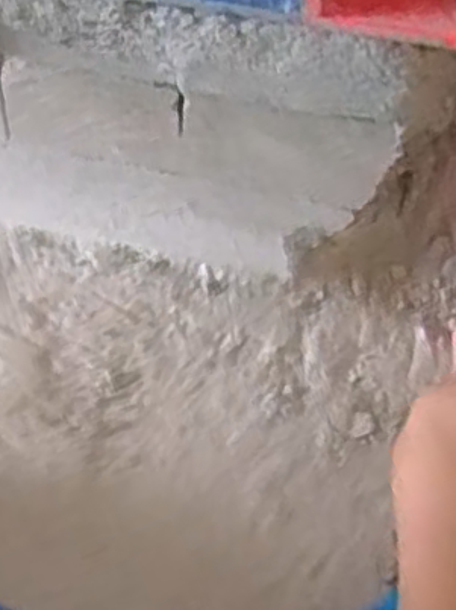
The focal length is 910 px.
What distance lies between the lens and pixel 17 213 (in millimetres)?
570

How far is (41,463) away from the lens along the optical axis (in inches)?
19.74

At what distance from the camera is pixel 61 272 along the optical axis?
0.565 metres

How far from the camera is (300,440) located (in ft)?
1.695

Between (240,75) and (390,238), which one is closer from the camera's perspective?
(240,75)

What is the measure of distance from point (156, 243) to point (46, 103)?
12.6cm

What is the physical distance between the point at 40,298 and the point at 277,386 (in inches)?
6.07

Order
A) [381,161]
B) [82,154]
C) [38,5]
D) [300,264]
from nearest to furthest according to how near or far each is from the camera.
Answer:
[38,5], [381,161], [82,154], [300,264]

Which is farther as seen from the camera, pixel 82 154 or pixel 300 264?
pixel 300 264

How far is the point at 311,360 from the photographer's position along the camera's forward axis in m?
0.546

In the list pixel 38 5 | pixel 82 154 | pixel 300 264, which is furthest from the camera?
pixel 300 264

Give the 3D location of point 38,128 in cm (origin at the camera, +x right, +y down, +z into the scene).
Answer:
(-10.5, -9.8, 49.8)

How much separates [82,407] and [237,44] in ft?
0.742

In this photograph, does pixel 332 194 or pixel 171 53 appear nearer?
pixel 171 53

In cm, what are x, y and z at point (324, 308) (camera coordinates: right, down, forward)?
(5.9, 0.2, 56.6)

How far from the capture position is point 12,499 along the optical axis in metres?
0.491

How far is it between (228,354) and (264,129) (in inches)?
5.81

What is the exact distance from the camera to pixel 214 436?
1.695ft

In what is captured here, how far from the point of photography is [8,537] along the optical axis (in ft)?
1.575

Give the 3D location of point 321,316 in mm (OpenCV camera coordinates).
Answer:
(57, 7, 562)

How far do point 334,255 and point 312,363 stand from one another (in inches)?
2.68

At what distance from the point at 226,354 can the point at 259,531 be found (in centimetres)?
11.0

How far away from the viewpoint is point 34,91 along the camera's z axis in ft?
1.557
